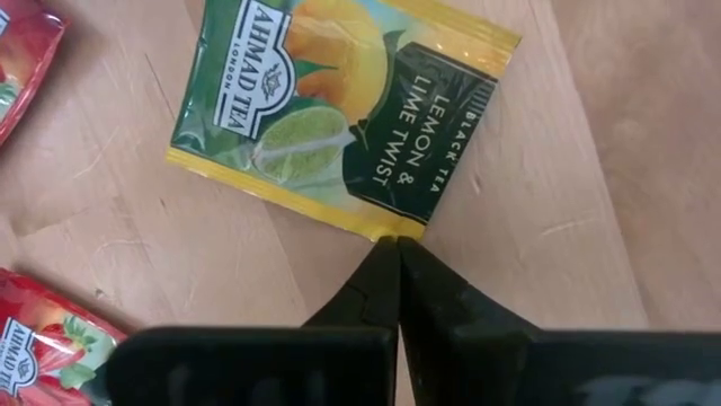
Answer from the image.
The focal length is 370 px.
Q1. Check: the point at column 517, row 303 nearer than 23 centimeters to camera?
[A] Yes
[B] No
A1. A

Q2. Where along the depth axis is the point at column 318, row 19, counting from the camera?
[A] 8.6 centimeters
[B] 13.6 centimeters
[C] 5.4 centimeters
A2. A

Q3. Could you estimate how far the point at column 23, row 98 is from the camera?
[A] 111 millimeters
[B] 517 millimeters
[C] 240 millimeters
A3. A

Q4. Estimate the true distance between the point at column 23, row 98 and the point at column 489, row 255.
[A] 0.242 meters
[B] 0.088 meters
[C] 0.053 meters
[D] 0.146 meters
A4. D

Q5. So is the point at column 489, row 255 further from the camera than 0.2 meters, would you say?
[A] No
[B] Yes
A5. A

